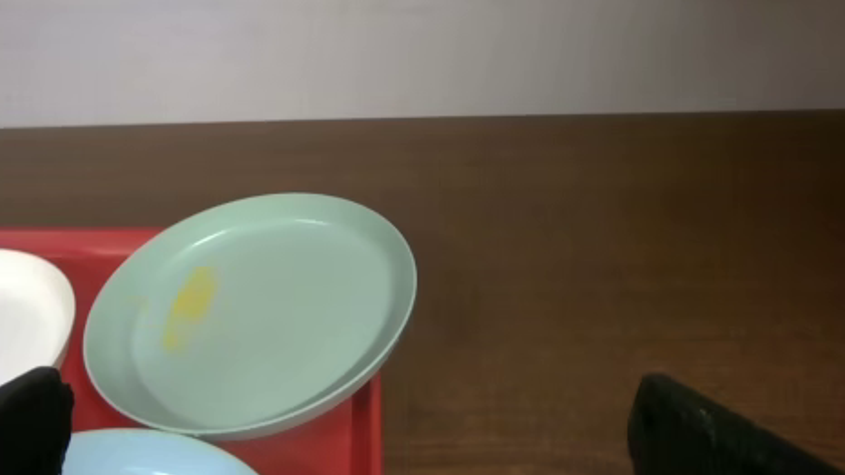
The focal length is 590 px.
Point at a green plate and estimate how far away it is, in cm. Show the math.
Location: (249, 314)
Endpoints: (90, 371), (415, 263)
Apparent span = √((415 − 90)² + (371 − 263)²) = 342 px
Actual span ≈ 18.4 cm
Distance = focal length × actual span ÷ apparent span = 590 × 18.4 ÷ 342 = 31.7 cm
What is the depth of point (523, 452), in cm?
27.5
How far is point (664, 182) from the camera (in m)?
0.501
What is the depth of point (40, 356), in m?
0.328
